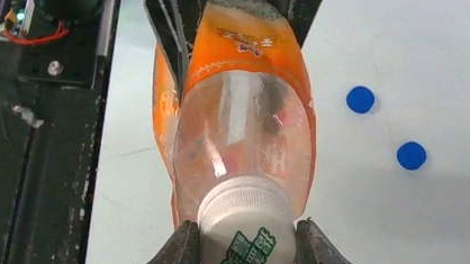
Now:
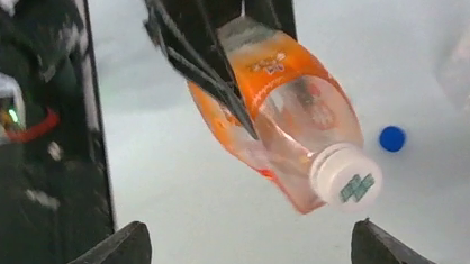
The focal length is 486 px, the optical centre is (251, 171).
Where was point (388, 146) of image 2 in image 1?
[404, 162]
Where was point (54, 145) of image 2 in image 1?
[55, 63]
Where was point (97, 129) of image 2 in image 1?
[105, 57]
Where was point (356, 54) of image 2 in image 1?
[400, 55]
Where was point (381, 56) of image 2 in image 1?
[425, 65]
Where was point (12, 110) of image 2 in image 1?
[21, 12]
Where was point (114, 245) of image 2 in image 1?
on the gripper
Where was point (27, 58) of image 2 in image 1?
out of view
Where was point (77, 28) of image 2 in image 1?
out of view
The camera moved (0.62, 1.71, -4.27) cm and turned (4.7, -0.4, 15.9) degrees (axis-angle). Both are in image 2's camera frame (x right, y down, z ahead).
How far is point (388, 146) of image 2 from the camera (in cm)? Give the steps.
Same point in image 1: (404, 162)
Lens distortion: small
Corrected for the turn = (404, 162) rotated by (-4.7, 0.4, -15.9) degrees = (405, 159)
Parallax in x = 405 - 388 = 17 px
Pixels from centre = 405 - 251 = 154 px
Depth = (focal length × move right - pixels from centre × move ahead) / parallax = (486 × 0.62 - 154 × (-4.27)) / 17 = (301.32 - (-657.58)) / 17 = 958.9 / 17 = 56.4 cm
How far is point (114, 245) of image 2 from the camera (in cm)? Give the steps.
Same point in image 1: it moves with the camera, so can't triangulate
Depth by eye ≈ 11.9 cm
